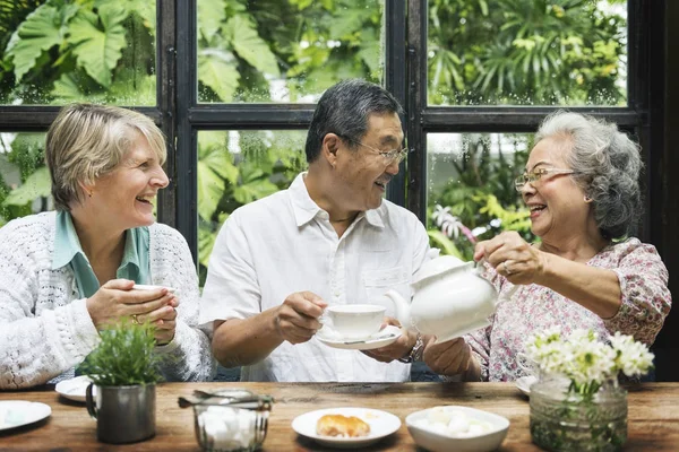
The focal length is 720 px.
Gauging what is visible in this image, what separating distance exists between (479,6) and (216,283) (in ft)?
5.19

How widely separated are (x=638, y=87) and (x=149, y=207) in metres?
1.96

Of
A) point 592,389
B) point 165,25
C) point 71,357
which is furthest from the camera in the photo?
point 165,25

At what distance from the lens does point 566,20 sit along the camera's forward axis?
2906 millimetres

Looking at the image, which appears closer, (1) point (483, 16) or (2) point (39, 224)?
(2) point (39, 224)

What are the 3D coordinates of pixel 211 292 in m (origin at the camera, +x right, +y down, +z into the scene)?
(-0.40, 0.20, 2.21)

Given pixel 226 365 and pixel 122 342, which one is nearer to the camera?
pixel 122 342

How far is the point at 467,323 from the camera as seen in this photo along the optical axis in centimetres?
159

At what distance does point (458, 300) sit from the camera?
1.56 meters

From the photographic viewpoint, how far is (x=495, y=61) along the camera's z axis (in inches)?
114

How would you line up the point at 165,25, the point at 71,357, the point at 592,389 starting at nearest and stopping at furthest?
the point at 592,389
the point at 71,357
the point at 165,25

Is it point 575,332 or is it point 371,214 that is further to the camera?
point 371,214

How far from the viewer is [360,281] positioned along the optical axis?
2312 millimetres

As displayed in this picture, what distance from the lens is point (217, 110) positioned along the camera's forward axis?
2.81 meters

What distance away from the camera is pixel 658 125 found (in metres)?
2.79

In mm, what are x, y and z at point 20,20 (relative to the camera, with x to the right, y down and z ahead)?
(-1285, -829, 2887)

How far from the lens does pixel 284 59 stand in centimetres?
288

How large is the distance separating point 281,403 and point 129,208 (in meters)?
0.84

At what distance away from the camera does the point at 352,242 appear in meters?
2.34

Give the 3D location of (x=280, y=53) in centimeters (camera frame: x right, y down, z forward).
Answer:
(-24, -69, 288)

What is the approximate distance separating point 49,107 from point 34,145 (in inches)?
6.7

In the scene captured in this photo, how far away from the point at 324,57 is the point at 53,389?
1664mm

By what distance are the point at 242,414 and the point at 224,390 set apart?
0.17 m
